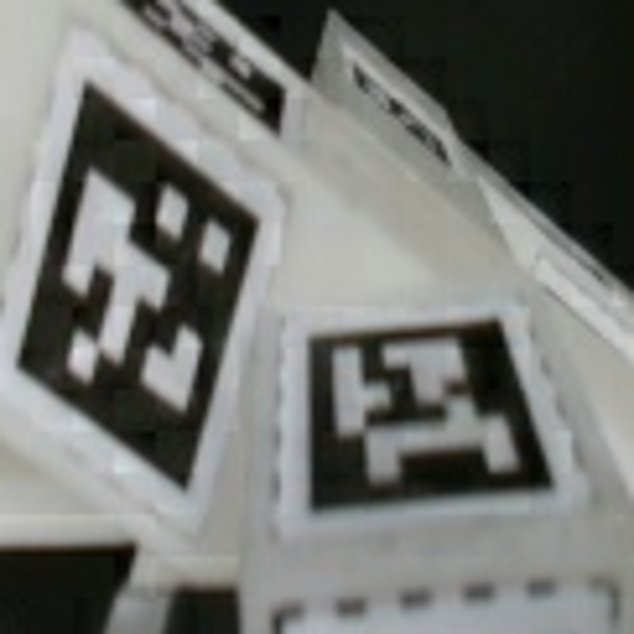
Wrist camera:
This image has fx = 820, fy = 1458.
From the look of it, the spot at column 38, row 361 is 11.4 cm from the camera.
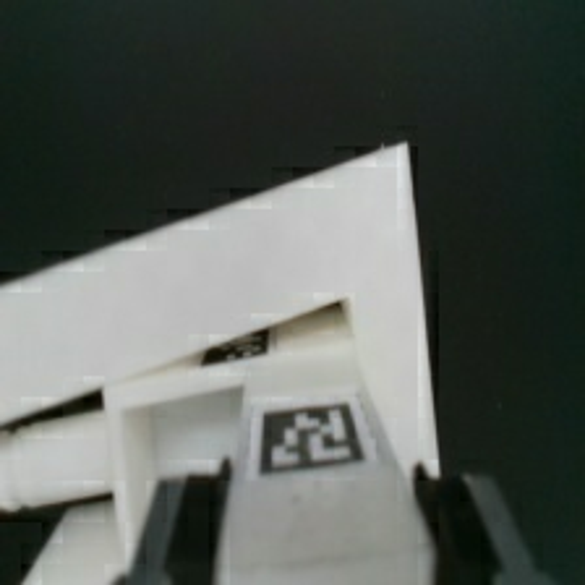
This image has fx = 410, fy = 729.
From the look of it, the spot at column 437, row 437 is 14.9 cm from the camera.
